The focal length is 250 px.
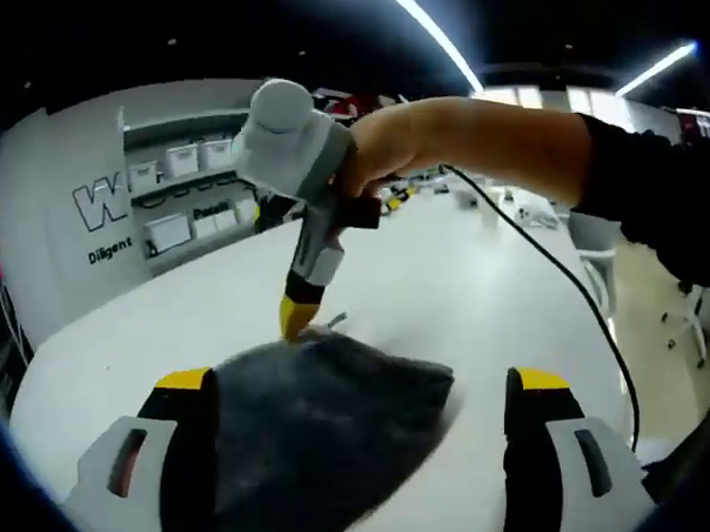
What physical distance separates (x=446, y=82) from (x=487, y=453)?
568.4 cm

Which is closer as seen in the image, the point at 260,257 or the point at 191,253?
the point at 260,257

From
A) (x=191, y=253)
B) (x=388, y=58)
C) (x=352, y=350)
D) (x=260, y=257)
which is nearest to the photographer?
(x=352, y=350)

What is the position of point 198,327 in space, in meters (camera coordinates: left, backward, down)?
(0.273, -0.363, 0.107)

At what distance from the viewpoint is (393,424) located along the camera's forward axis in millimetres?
147

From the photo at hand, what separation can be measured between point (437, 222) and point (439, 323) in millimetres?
522

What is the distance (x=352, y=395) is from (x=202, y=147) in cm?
227.9

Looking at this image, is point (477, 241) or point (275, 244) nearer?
point (477, 241)

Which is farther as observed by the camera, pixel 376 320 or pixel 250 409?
pixel 376 320

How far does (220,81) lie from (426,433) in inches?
140.09

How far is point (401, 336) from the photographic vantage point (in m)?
0.277

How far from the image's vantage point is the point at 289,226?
1155 millimetres

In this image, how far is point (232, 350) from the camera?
0.293 m

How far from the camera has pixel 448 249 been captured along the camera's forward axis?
0.508 m

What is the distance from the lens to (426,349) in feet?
0.810

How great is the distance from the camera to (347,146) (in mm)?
157

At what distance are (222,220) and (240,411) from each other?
2458mm

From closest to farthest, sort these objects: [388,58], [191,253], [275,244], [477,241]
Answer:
[477,241], [275,244], [191,253], [388,58]

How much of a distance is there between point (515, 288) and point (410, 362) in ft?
0.774

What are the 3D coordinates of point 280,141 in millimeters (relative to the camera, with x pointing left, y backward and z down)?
(45, -132, -75)

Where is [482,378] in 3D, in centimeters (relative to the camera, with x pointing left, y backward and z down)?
(-11.6, -19.0, 10.4)

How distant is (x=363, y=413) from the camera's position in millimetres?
154

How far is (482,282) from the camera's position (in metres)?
0.353
